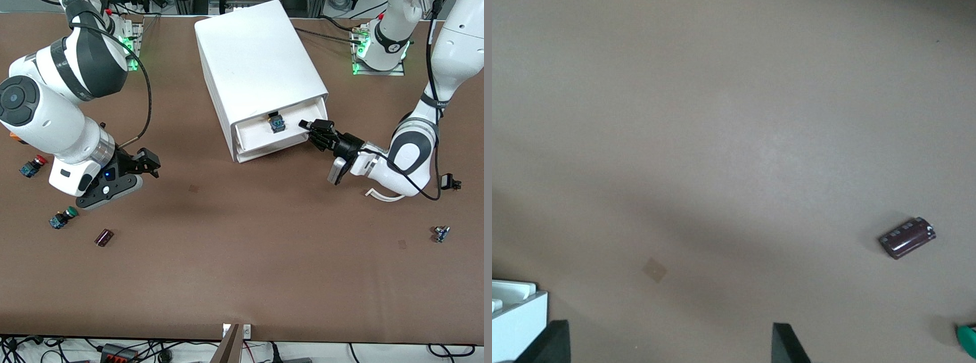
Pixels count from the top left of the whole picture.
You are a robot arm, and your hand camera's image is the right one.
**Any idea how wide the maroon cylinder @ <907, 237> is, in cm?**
3.2

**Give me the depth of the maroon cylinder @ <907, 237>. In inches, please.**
15.6

